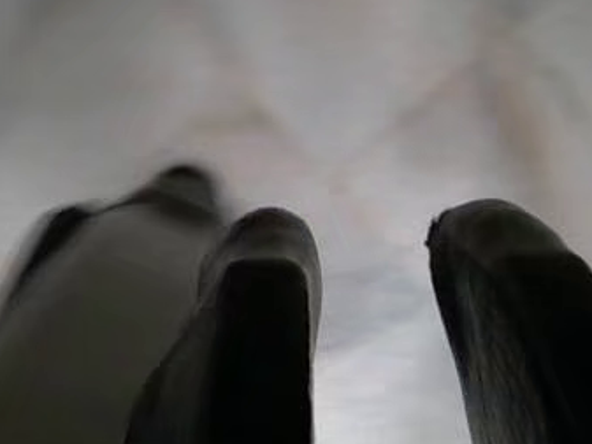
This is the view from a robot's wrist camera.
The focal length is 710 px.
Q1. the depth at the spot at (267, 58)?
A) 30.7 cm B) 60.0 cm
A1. B

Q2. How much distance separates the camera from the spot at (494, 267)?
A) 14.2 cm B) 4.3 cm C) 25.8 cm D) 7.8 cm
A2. D

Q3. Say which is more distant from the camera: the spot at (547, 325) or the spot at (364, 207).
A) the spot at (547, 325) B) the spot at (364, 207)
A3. B

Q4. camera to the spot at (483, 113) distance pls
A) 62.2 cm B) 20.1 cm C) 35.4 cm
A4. A

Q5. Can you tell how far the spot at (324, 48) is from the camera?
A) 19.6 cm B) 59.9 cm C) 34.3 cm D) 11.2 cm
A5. B

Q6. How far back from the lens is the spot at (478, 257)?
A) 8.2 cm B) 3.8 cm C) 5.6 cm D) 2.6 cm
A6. A

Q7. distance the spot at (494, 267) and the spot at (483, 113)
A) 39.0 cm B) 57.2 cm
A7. B

